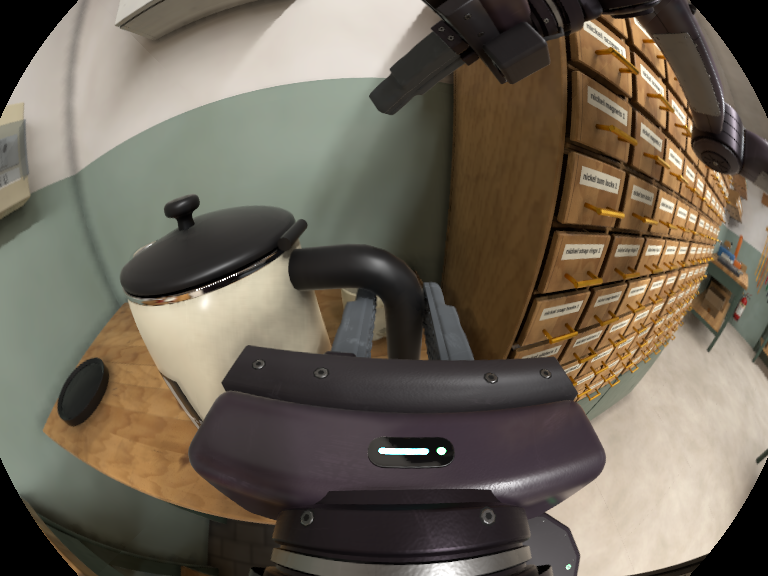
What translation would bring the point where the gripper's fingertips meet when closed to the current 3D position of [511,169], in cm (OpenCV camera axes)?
(17.0, -17.1, 13.5)

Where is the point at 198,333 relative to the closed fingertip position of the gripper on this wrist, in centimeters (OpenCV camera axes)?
(-9.3, 1.6, -7.3)

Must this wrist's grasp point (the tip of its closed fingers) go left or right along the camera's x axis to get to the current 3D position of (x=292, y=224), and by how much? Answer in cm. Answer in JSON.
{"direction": "left", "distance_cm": 6.0}

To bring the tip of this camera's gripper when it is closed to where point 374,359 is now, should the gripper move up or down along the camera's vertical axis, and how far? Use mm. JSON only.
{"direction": "down", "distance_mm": 18}

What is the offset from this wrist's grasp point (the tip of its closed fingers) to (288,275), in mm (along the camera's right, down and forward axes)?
(-59, -11, -39)

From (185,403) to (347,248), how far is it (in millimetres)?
137

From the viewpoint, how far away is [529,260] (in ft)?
0.973

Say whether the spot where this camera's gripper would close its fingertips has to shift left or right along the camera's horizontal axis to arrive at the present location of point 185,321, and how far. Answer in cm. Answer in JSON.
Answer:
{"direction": "left", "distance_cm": 9.7}

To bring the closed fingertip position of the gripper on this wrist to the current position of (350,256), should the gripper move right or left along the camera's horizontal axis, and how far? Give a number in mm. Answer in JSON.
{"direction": "left", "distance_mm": 26}

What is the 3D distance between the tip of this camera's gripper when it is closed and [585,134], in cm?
27.7

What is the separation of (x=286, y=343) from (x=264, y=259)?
4.8 cm

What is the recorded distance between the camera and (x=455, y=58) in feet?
0.380

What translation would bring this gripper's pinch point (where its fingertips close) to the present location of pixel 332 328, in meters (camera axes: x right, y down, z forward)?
(-0.102, 0.068, 0.279)

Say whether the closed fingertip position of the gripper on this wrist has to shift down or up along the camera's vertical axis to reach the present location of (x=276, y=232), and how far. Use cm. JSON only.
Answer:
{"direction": "up", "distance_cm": 3.2}

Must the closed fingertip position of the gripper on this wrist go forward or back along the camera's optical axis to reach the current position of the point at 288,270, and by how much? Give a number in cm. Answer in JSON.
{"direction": "back", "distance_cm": 3.9}

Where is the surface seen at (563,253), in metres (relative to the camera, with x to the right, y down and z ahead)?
(0.227, -0.044, 0.262)

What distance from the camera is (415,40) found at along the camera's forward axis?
330 mm

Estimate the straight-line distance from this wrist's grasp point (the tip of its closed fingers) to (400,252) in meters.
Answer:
0.433

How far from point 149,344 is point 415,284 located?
150 millimetres

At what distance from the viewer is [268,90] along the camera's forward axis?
0.346 m
